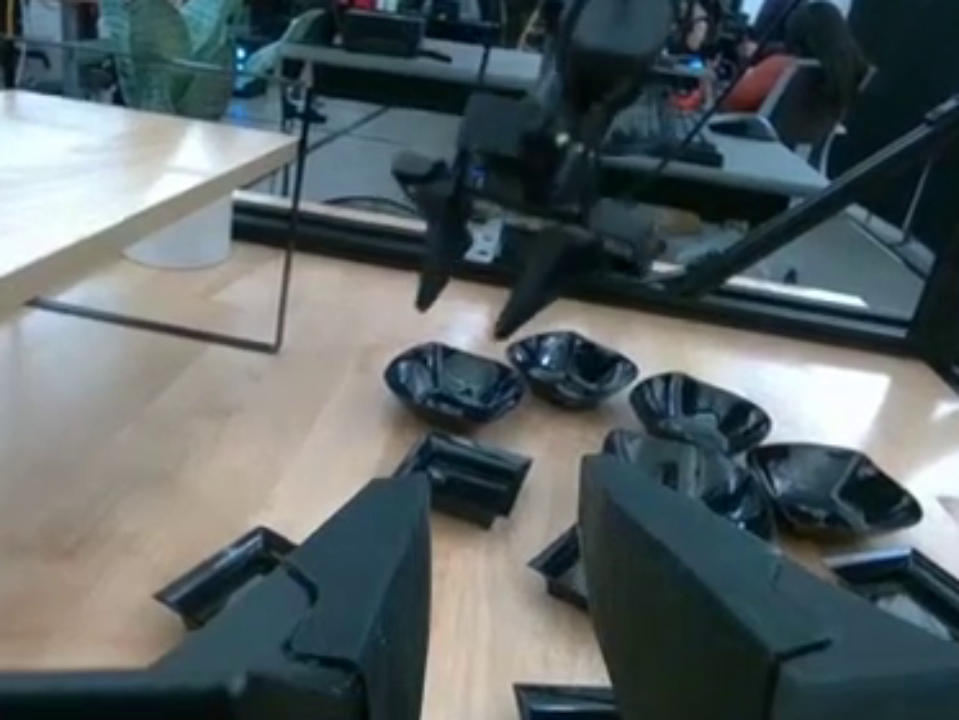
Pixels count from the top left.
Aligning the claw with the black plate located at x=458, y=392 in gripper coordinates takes 1.3 cm to the right and 14.9 cm down.
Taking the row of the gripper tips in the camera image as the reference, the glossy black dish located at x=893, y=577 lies below it.
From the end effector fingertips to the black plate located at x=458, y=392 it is 40.6 cm.
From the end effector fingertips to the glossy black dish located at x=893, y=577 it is 37.7 cm.
